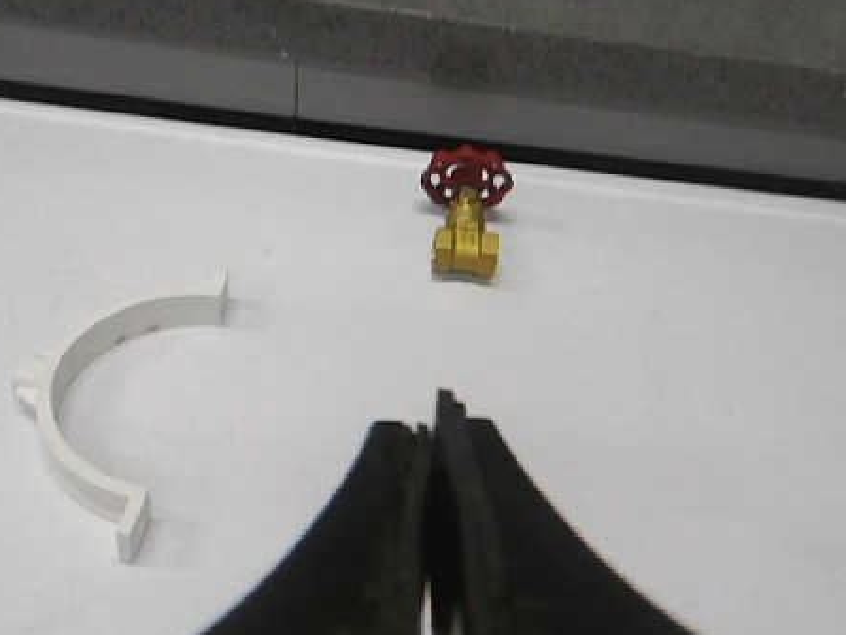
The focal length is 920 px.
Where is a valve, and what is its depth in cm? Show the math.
Location: (467, 178)
Endpoints: (459, 271), (470, 146)
Size in the image = √((470 − 459)² + (271 − 146)²) = 125 px
Actual size ≈ 7.2 cm
Depth = focal length × actual size ÷ size in the image = 920 × 7.2 ÷ 125 = 53.0 cm
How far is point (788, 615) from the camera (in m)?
0.38
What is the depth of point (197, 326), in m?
0.46
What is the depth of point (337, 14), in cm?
53.1
